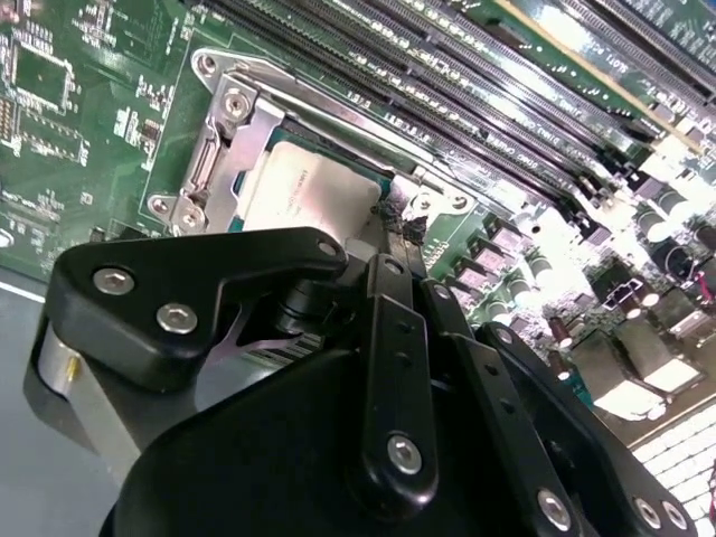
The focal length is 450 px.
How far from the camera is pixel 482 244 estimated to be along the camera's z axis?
0.542ft

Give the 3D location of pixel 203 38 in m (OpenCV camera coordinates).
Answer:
(-0.045, -0.067, 0.130)

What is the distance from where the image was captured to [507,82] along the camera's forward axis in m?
0.132

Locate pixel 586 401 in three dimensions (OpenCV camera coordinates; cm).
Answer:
(10.8, 6.3, 20.6)

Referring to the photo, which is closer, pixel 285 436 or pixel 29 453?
pixel 285 436

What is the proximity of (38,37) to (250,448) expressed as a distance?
14.1cm

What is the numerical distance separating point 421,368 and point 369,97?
89 mm

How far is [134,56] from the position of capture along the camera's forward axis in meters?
0.133

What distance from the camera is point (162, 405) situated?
0.229 ft

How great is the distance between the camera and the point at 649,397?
0.175 meters

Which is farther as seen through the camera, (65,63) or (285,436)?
(65,63)

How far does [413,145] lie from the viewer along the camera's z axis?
0.146m

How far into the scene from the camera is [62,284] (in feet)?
0.225

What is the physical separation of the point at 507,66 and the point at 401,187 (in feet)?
0.157

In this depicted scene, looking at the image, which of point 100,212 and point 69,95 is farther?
point 100,212

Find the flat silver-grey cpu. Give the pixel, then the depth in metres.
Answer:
(303, 190), 0.150 metres

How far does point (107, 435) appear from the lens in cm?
6.7

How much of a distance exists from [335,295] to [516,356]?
4.8cm
